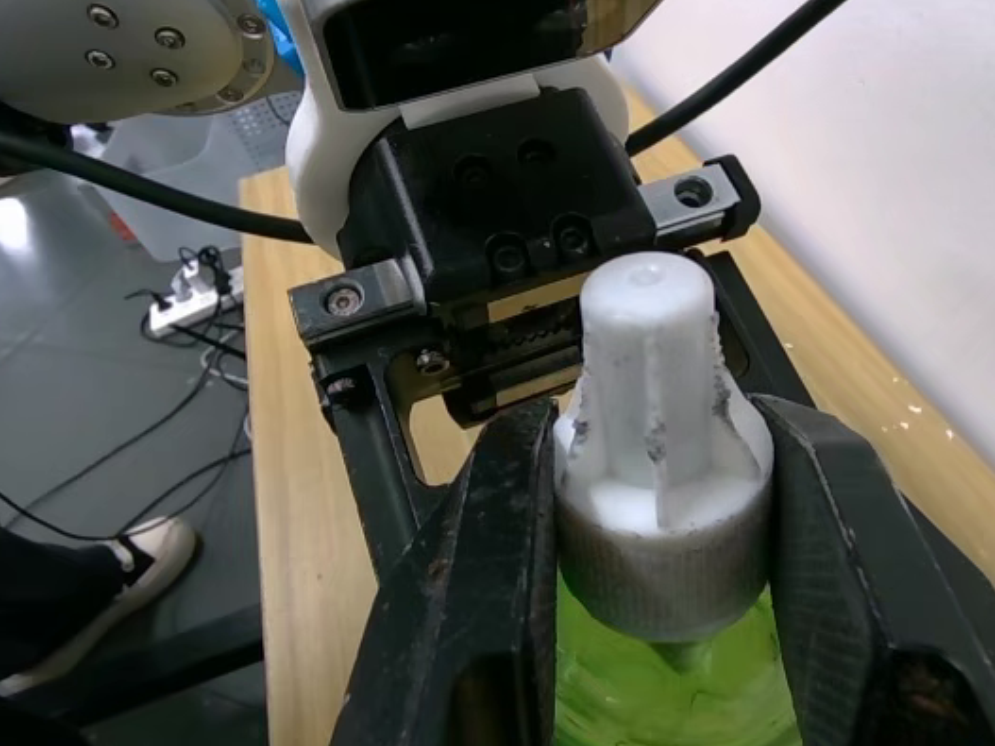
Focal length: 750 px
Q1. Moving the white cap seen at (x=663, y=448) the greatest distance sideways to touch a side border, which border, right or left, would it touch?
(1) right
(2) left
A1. 2

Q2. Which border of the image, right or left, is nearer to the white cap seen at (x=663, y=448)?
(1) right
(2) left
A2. 1

